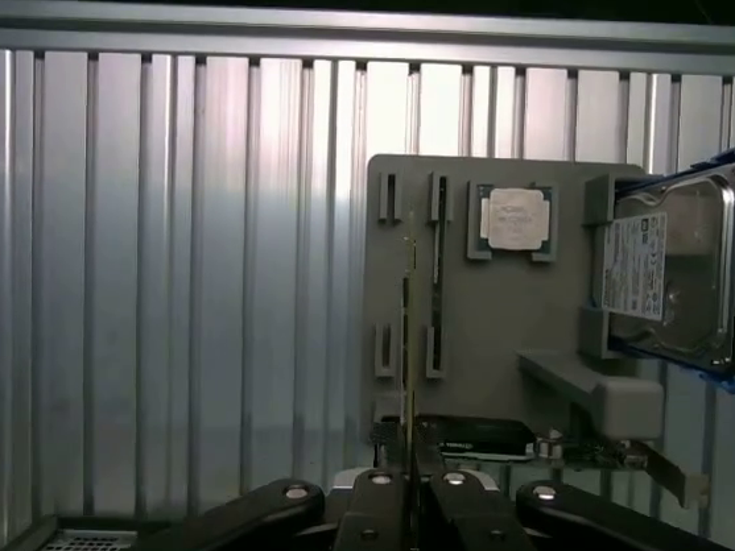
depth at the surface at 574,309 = 0.38 m
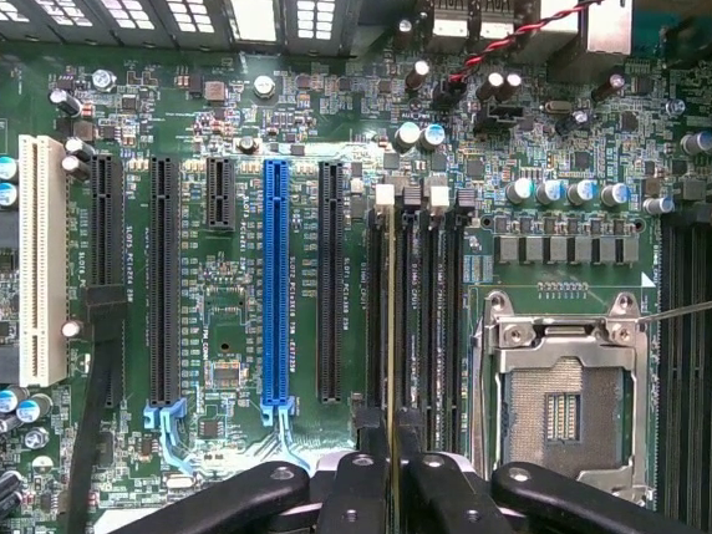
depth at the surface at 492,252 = 0.20 m
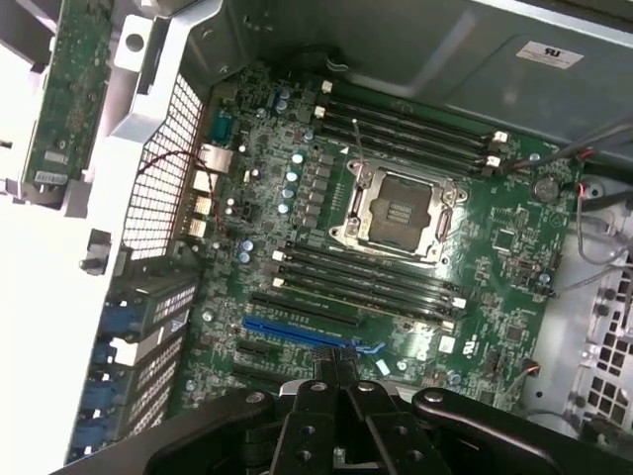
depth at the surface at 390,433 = 0.08 m
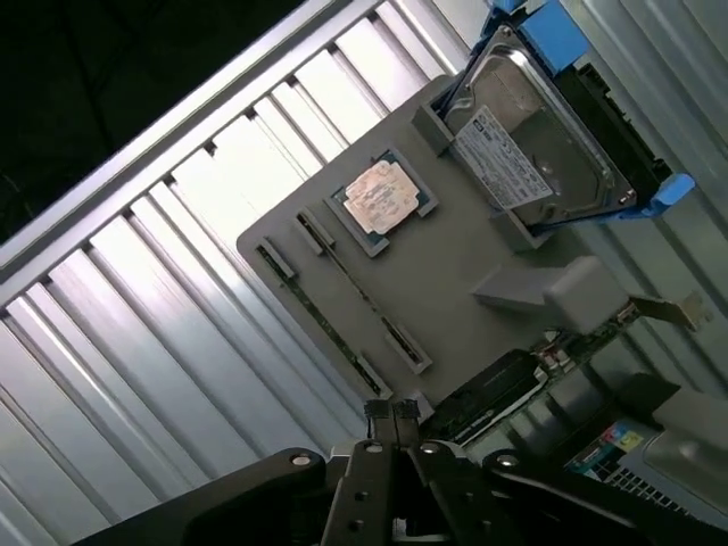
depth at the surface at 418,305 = 0.34 m
